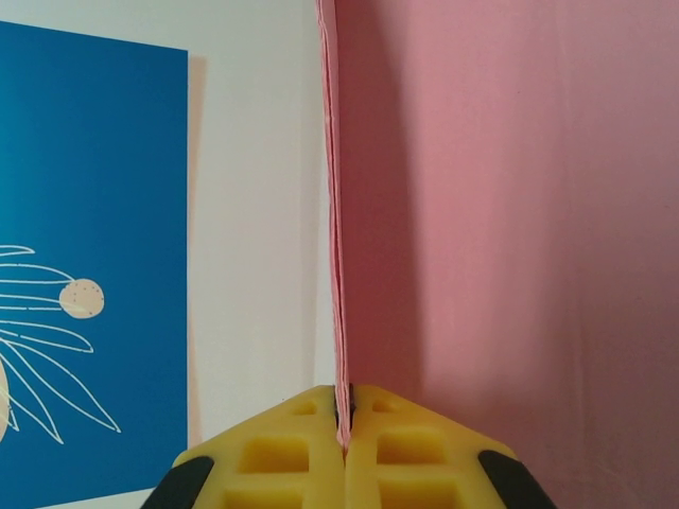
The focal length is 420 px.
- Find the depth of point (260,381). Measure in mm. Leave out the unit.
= 429
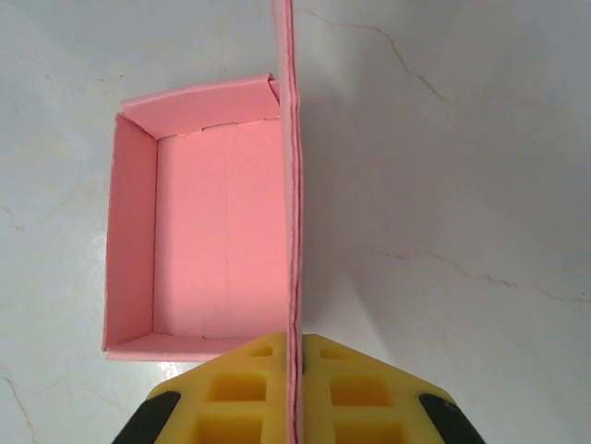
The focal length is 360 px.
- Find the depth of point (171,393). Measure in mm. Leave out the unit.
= 63
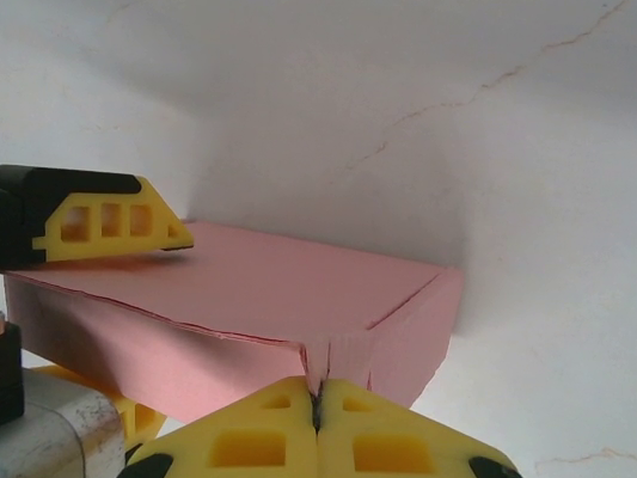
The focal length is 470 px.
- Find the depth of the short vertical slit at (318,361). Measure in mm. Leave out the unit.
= 94
